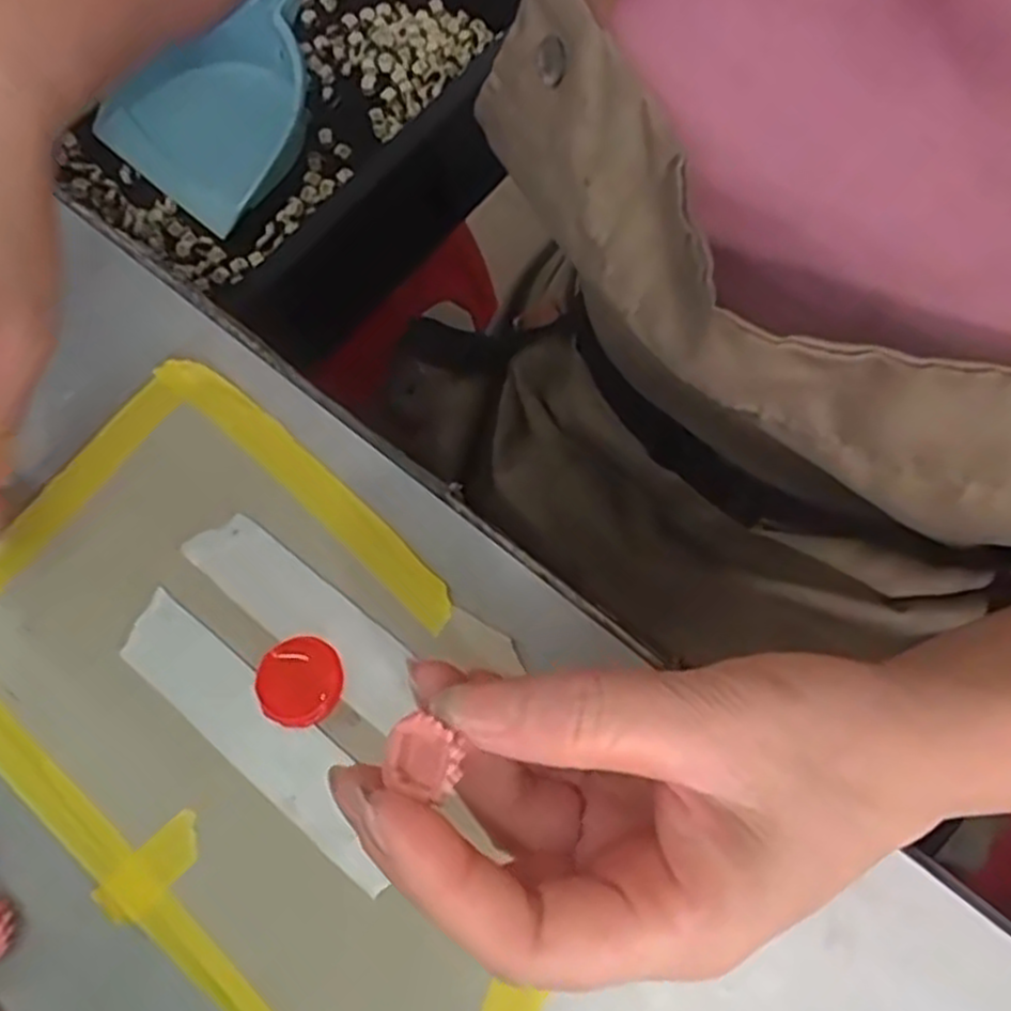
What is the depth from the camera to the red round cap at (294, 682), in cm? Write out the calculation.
Opposite edges: (300, 635), (300, 728)
Physical size across the view ≈ 2.9 cm
Apparent size = 728 − 635 = 93 px
Focal length ≈ 820 px
Depth = focal length × physical size ÷ apparent size = 820 × 2.9 ÷ 93 = 25.6 cm
